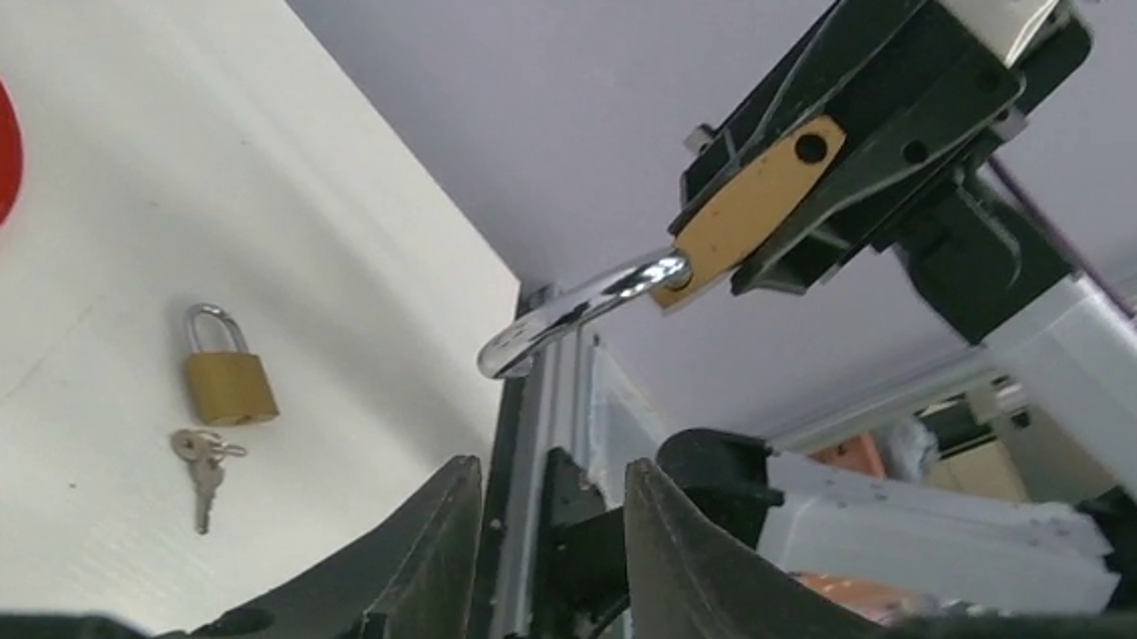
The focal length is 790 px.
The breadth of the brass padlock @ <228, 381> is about 3.3 cm.
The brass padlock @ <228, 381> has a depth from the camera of 34.1 cm.
